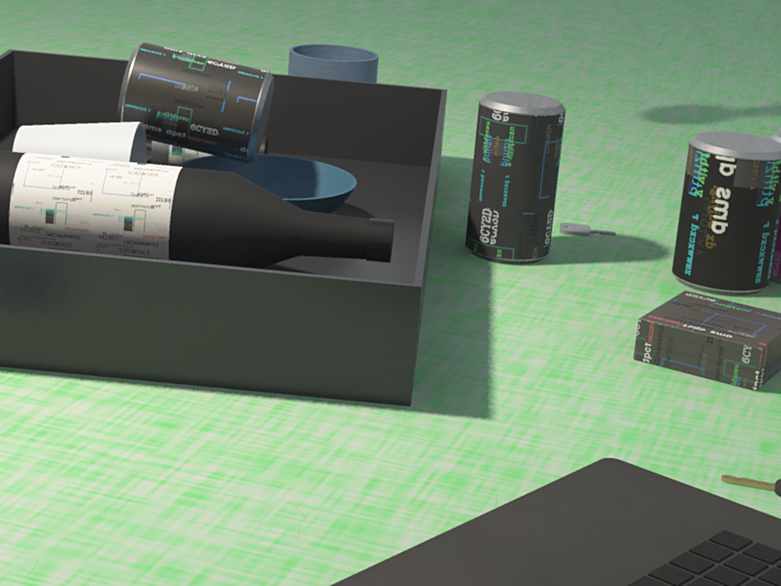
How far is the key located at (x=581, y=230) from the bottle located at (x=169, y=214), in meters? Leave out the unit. 0.40
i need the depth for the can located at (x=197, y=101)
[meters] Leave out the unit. 1.37
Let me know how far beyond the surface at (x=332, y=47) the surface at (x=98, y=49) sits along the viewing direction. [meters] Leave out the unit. 0.33
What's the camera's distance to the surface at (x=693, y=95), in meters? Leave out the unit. 2.08
